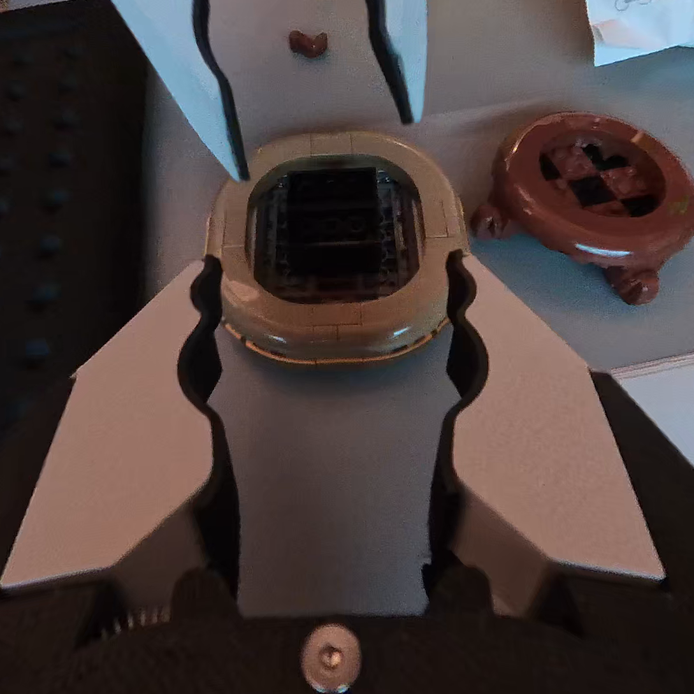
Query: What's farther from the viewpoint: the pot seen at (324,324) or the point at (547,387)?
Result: pot seen at (324,324)
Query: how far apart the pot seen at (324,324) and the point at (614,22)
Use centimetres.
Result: 20.0
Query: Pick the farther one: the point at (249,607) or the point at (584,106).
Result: point at (584,106)
